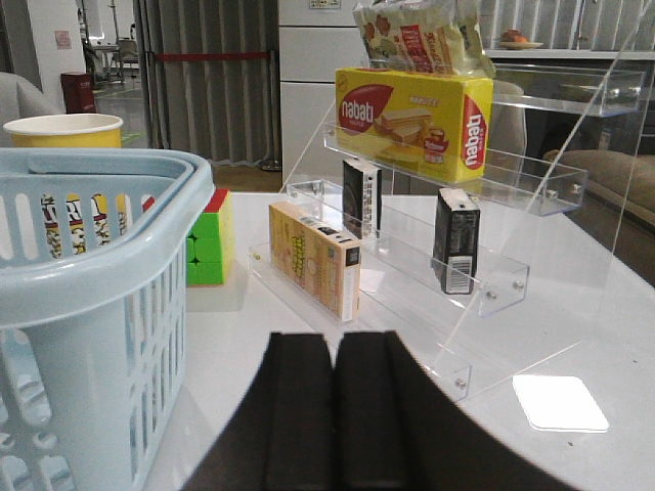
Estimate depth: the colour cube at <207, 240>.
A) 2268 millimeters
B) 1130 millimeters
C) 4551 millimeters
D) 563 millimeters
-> D
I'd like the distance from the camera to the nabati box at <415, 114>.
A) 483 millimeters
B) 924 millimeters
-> A
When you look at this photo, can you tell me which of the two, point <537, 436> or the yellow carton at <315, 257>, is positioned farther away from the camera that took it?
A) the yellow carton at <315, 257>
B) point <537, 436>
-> A
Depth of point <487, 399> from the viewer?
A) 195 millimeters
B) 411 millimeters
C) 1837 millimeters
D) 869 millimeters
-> B
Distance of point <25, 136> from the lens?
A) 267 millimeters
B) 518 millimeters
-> B
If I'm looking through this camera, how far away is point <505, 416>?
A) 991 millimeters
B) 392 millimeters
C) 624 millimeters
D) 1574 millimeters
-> B
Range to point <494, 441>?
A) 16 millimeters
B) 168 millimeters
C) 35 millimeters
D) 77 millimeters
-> D
